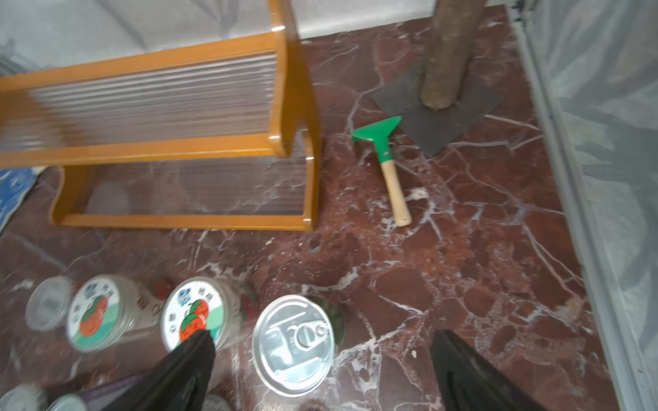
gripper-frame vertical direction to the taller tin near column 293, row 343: Down.
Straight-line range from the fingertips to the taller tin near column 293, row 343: 134 millimeters.
